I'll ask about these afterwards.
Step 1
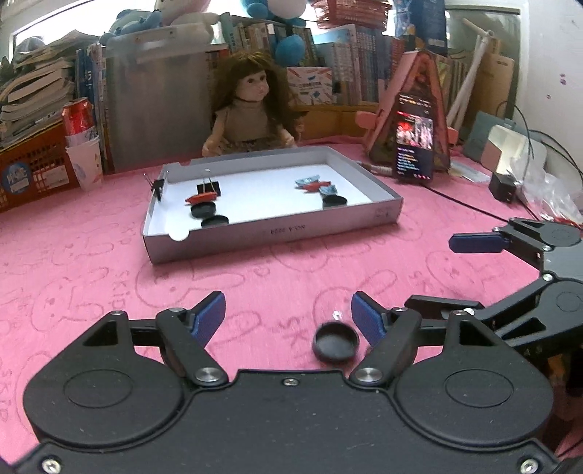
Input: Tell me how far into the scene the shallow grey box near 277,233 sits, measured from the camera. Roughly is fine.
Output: 11 in
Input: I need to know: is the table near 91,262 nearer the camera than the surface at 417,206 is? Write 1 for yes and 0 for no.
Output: 1
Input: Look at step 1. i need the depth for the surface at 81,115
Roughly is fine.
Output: 14 in
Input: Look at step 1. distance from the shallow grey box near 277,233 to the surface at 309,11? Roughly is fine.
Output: 28 in
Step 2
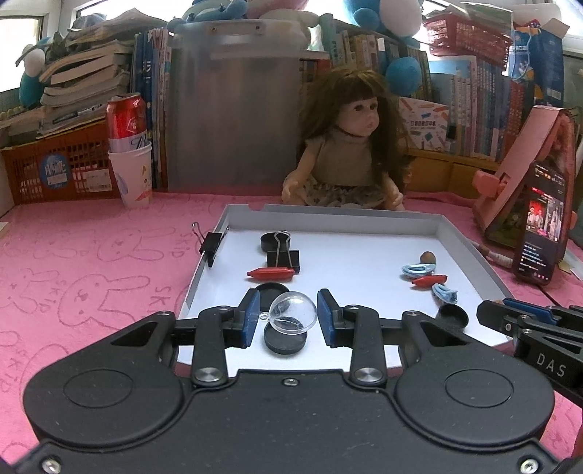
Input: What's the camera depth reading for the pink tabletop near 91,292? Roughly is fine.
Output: 9 in
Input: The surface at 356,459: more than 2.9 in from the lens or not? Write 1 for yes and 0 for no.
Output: 0
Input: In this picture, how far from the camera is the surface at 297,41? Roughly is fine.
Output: 15 in
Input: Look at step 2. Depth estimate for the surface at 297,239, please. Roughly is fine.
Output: 13 in
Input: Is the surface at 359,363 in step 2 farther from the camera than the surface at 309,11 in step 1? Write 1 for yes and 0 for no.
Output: 0
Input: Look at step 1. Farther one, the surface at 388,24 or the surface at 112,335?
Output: the surface at 388,24
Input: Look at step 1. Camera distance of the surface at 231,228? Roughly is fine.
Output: 10 in
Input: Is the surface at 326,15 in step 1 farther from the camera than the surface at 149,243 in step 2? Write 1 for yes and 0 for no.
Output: 1
